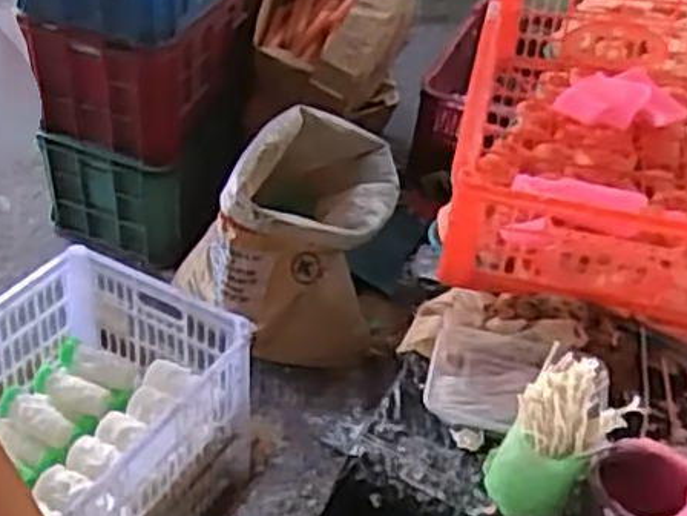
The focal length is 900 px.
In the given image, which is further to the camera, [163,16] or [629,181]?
[163,16]

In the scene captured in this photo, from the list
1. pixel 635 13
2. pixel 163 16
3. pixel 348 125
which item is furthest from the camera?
pixel 348 125

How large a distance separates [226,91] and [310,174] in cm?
24.0

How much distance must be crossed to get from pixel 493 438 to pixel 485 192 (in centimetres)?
23.2

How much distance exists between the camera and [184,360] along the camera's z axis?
1148mm

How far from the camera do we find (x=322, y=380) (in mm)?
1715

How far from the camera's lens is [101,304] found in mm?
1155

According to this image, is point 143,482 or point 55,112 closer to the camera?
point 143,482

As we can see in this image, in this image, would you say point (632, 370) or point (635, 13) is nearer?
point (632, 370)

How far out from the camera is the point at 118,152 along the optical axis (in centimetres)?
170.9

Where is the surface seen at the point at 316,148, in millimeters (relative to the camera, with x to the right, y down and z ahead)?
(-50, -201, 1653)

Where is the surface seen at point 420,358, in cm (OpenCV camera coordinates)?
(7.7, 10.2, 96.0)

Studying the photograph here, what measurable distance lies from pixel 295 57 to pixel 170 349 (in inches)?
32.76

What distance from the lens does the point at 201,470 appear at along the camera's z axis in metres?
1.067

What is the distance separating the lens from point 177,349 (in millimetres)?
1151

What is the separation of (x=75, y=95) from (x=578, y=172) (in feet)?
3.232

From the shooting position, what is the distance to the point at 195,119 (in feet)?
5.622

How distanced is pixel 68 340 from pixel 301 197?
0.652 metres

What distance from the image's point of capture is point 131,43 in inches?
60.17

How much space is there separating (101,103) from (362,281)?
639 mm

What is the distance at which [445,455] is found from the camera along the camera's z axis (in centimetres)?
88.5

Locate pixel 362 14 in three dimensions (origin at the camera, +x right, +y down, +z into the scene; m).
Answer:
(0.038, -0.491, 1.822)

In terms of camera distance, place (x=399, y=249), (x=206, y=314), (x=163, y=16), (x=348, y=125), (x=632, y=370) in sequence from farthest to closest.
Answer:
(x=399, y=249), (x=348, y=125), (x=163, y=16), (x=206, y=314), (x=632, y=370)
